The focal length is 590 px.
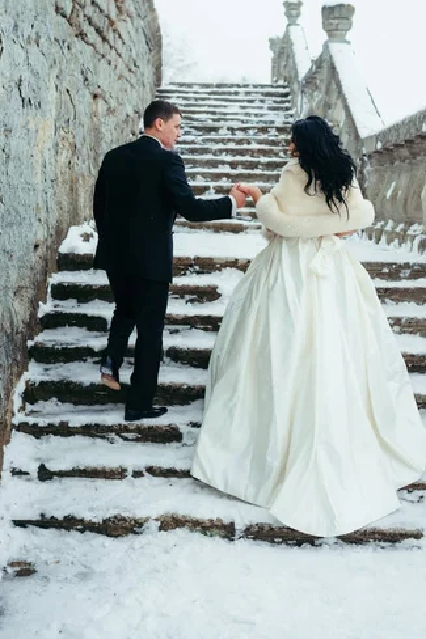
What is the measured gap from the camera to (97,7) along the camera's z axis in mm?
4274

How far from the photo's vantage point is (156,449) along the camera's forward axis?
9.65 ft

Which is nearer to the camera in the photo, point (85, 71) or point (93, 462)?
point (93, 462)

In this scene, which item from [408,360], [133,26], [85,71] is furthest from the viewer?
[133,26]

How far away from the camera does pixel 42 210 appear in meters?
3.34

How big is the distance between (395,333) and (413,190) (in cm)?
139

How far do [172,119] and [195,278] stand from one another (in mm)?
1265

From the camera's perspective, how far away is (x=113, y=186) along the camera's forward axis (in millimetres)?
2826

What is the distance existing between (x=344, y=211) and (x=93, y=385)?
1585 millimetres

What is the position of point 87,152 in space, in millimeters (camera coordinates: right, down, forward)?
(-926, -1229, 4266)

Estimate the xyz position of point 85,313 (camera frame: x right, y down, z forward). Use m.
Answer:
(-0.76, -0.04, 3.50)

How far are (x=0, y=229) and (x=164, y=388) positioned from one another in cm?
117

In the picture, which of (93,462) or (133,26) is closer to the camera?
(93,462)

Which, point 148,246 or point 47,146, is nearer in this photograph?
point 148,246

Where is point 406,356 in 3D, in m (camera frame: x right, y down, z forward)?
(1.10, 0.21, 3.32)

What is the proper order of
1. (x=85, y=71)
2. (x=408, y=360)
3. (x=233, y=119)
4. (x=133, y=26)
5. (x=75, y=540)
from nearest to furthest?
(x=75, y=540) < (x=408, y=360) < (x=85, y=71) < (x=133, y=26) < (x=233, y=119)

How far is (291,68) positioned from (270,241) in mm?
6882

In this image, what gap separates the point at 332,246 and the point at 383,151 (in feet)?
7.96

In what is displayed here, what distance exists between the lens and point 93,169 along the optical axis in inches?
176

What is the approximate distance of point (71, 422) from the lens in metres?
2.99

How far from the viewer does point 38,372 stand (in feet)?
10.6

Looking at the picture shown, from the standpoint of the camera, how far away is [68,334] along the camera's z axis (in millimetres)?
3449

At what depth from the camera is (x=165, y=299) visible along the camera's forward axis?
2.93 metres
